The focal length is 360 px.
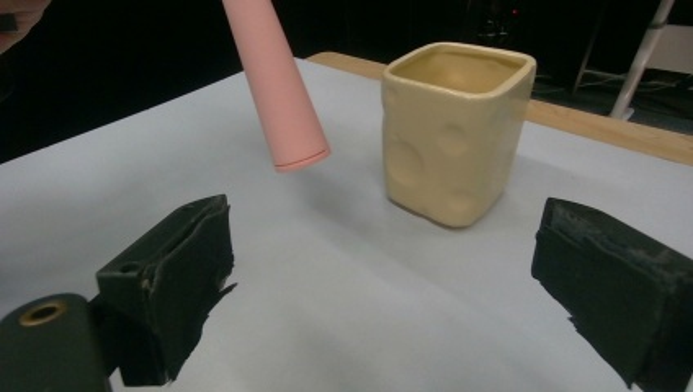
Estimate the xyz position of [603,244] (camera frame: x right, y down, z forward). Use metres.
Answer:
(0.051, 0.010, 0.070)

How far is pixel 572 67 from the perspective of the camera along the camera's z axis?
4.805 ft

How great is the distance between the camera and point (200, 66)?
83.3cm

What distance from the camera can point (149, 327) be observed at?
0.06m

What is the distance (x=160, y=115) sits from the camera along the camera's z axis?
48.3 cm

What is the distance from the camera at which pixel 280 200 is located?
319mm

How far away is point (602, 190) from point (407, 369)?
22.5 centimetres

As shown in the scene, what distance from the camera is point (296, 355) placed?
8.19 inches

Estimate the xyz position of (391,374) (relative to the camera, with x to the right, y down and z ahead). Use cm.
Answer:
(2.5, 9.9, 19.5)

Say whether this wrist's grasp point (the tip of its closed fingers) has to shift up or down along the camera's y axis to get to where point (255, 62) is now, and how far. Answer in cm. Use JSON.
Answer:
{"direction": "up", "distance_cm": 6.8}

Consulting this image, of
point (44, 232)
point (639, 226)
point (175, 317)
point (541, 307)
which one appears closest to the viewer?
point (175, 317)

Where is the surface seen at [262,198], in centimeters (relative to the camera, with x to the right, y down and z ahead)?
(-7.6, 0.3, 32.2)

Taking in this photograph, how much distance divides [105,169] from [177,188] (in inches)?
4.31

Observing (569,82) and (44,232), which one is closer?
(44,232)

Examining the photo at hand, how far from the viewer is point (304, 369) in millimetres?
201

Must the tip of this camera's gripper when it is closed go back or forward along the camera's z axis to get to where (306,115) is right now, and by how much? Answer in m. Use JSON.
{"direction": "forward", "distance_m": 0.057}

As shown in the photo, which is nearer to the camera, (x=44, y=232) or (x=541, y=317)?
(x=541, y=317)

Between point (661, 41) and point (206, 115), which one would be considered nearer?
point (206, 115)

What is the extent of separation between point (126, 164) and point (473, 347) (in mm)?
387

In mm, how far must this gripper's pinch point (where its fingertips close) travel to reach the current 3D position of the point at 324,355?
130

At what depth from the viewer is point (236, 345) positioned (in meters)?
0.21

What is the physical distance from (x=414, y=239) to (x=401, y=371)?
99mm

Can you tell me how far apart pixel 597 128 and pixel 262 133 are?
38.1 centimetres

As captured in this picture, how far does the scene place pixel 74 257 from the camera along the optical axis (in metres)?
0.29

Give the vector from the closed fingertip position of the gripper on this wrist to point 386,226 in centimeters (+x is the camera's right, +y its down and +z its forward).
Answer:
(2.3, 1.8, 16.9)

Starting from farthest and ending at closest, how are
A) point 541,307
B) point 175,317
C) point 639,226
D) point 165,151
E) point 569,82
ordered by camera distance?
point 569,82 → point 165,151 → point 639,226 → point 541,307 → point 175,317
